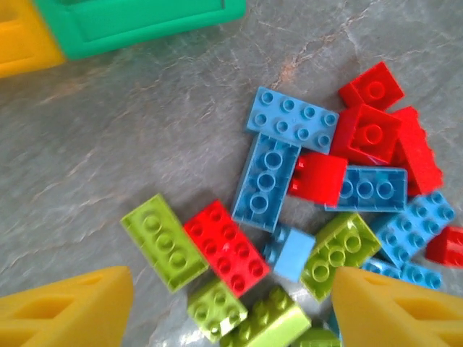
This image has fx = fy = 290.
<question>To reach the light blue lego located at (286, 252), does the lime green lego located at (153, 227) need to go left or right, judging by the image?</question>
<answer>Right.</answer>
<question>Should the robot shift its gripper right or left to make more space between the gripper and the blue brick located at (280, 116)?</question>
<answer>Left.</answer>
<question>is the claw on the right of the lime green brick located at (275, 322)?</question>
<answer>No.</answer>
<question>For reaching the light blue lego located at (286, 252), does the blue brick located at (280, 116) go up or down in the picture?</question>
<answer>Down.</answer>
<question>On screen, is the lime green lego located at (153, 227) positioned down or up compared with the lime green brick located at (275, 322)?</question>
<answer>Up.</answer>
